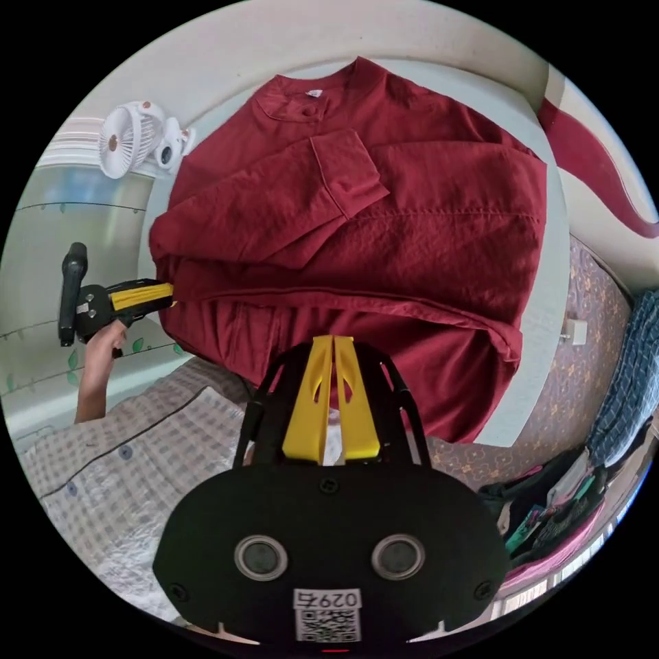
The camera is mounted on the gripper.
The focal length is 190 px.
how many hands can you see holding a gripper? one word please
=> one
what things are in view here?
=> there's a red long-sleeved garment on a pale table, two black and yellow grippers, a small white fan, a person's hand and checked clothing, and some piled fabrics on the right.
Quick one: depth of point (381, 274) (mm)? No need to be exact. Return JSON.
=> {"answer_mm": 175}
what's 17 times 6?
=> 17 times 6 is 102.
Compared with the red shirt at (385, 234), is point (220, 222) closer to the camera? Return JSON.
=> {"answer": false}
How far is point (366, 298) from where the picture was taken (mm)? No need to be exact. Return JSON.
=> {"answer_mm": 160}
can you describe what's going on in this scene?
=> a dark red garment is spread out on a pale table, with one sleeve folded across its front. someone in a light checked top is holding a black gripper with yellow fingers at its left edge, and another gripper like it is in the foreground. there's a small fan at the back left and more clothes or fabric off to the right.
